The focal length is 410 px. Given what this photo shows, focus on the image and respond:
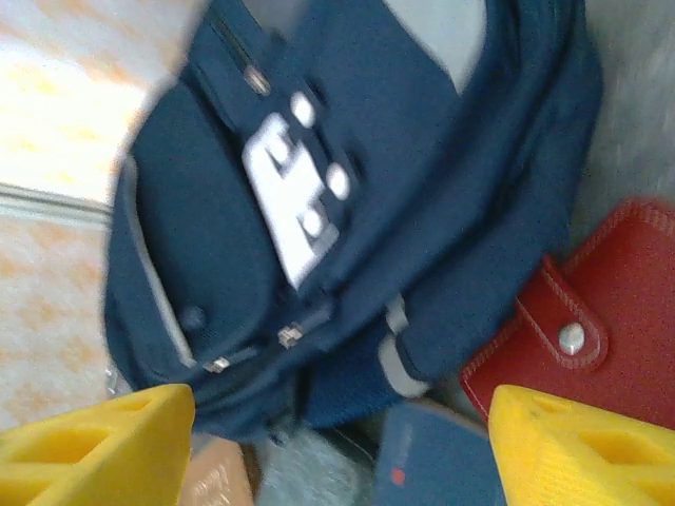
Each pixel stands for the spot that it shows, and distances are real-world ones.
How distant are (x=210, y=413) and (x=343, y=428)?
4.68 inches

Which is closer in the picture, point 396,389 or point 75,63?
point 396,389

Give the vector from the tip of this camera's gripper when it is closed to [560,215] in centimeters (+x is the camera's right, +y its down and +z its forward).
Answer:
(7.6, -4.7, 4.9)

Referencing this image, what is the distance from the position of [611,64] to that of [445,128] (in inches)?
3.00

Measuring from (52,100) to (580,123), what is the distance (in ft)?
2.03

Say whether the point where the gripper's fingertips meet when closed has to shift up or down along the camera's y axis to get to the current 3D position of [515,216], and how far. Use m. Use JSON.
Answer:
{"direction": "up", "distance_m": 0.047}

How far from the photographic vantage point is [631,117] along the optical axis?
16.2 cm

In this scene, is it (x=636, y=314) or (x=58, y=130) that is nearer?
(x=636, y=314)

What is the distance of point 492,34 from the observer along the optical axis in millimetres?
149

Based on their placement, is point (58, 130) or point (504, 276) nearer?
point (504, 276)

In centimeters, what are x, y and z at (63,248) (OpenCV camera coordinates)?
(-49.8, -0.2, 73.2)

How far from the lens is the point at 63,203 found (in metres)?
0.73

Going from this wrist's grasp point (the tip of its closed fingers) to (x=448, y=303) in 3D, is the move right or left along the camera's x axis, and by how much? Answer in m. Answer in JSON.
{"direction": "right", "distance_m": 0.043}

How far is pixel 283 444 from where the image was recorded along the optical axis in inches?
9.40

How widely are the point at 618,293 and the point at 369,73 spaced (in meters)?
0.14

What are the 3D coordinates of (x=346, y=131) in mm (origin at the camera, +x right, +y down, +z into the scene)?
(2, -62, 217)

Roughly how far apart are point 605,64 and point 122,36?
48.4 cm

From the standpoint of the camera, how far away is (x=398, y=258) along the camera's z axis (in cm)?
19.2

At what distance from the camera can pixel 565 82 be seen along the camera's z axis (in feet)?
0.47

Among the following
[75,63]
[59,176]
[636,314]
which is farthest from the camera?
[59,176]

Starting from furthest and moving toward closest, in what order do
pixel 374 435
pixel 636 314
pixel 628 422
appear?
pixel 374 435
pixel 636 314
pixel 628 422

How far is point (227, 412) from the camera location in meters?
0.28

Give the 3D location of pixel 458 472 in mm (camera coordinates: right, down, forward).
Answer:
(52, 100, 183)

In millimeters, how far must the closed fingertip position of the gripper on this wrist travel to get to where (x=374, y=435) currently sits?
140

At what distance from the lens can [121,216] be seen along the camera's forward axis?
1.170ft

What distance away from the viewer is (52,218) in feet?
2.37

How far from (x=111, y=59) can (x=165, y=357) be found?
1.252 feet
